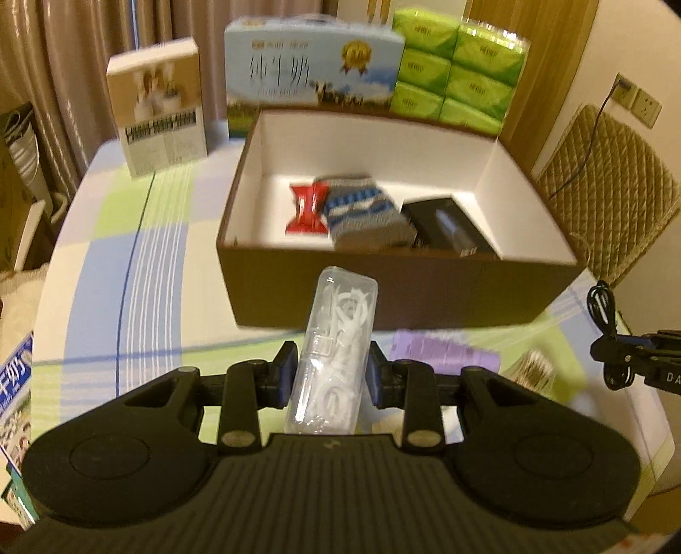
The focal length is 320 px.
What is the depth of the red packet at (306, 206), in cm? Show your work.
Real span ≈ 6.3 cm
Edge pixels: (306, 234), (307, 184)
Apparent span = √((307 − 306)² + (234 − 184)²) = 50 px
Depth = focal length × real span / apparent span = 320 × 6.3 / 50 = 40.3 cm
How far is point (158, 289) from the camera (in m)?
0.31
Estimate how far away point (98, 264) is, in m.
0.32
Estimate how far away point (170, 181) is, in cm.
41.8
